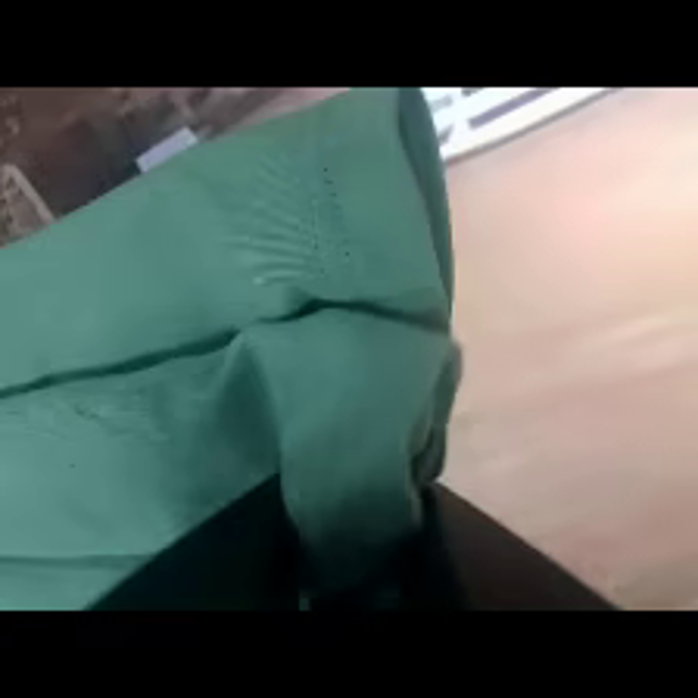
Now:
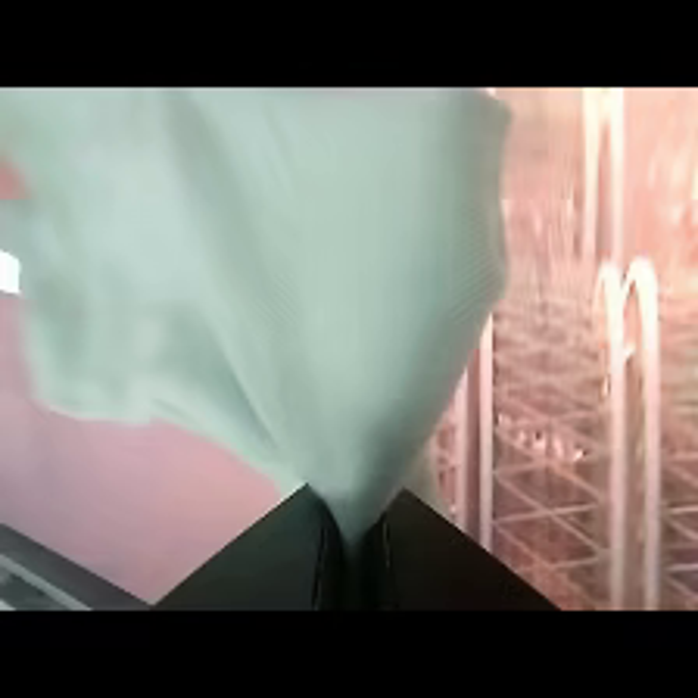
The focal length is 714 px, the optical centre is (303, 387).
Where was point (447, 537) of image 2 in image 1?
on the gripper
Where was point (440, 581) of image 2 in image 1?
on the gripper
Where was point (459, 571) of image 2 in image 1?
on the gripper
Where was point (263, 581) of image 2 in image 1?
on the gripper
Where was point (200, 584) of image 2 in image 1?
on the gripper
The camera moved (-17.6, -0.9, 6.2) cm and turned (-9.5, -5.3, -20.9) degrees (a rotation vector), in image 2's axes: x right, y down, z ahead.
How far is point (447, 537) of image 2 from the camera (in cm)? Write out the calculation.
Match in image 1: it moves with the camera, so can't triangulate
Depth ≈ 12.5 cm
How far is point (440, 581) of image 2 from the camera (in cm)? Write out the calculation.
Match in image 1: it moves with the camera, so can't triangulate
Depth ≈ 10.9 cm
